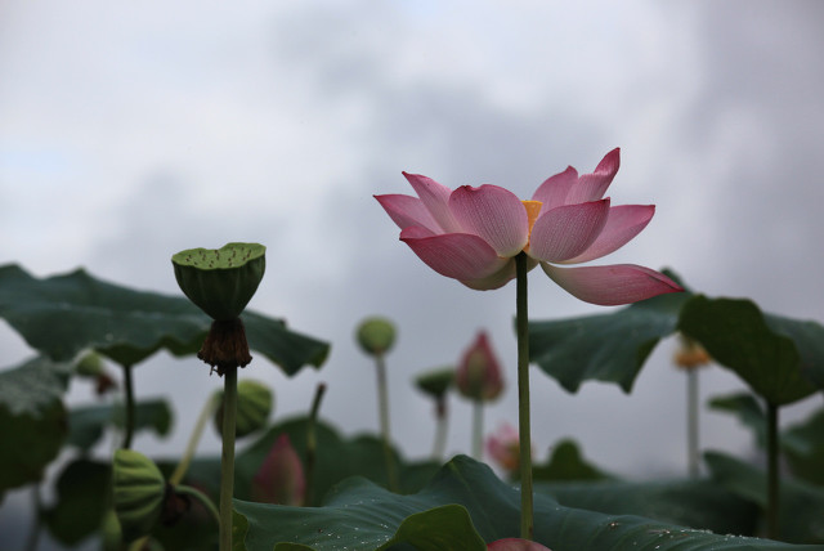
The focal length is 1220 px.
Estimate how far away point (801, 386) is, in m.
1.603
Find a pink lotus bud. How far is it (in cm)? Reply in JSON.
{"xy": [281, 476], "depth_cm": 158.2}
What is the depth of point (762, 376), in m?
1.621
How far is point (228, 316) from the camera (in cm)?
98.7
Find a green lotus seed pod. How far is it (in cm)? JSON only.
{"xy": [220, 277], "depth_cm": 95.6}
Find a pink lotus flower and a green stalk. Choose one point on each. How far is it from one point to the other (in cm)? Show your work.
Pink lotus flower: at (529, 228), depth ~ 108.7 cm
Green stalk: at (523, 395), depth ~ 99.7 cm
Offset across the image ~ 14.0 cm
Depth offset = 108.7 - 99.7 = 9.0 cm
Distance = sqrt(offset across the image**2 + depth offset**2) = sqrt(14.0**2 + 9.0**2) = 16.6 cm
